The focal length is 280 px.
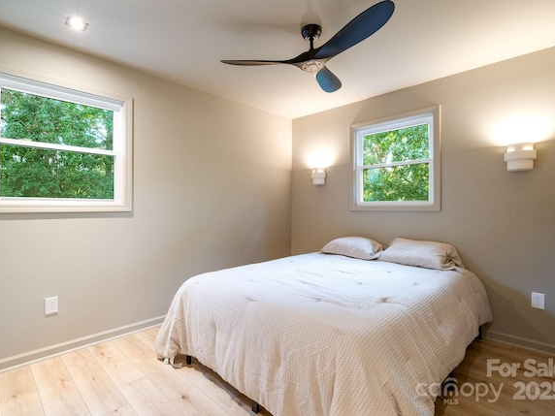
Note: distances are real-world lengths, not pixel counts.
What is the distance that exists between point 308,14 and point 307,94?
1344 mm

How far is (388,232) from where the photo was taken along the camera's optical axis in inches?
124

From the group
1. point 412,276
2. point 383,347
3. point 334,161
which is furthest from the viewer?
point 334,161

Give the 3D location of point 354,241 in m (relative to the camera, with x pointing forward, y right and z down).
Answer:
(3.08, 0.85, 0.37)

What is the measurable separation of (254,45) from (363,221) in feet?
7.25

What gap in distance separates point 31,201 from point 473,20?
3485mm

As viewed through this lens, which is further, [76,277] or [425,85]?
[425,85]

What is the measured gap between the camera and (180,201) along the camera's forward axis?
2940mm

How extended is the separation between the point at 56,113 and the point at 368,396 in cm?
292

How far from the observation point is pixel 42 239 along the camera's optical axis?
2.15m

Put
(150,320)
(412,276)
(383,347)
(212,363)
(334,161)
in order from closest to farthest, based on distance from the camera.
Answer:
(383,347), (212,363), (412,276), (150,320), (334,161)

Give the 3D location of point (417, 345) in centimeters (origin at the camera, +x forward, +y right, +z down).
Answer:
(139, 69, 68)

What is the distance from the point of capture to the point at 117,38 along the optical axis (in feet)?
7.01

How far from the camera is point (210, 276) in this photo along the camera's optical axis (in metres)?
2.09

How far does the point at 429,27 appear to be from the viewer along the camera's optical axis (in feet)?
6.59

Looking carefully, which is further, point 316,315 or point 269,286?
point 269,286

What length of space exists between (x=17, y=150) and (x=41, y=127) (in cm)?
25

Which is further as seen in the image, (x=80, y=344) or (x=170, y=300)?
(x=170, y=300)

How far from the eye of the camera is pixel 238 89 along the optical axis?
309cm

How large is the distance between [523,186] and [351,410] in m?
2.39

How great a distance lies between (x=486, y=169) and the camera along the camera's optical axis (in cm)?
254

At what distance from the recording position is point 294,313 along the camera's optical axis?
1.46 meters

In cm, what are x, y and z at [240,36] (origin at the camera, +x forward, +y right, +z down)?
(211, -28, -130)
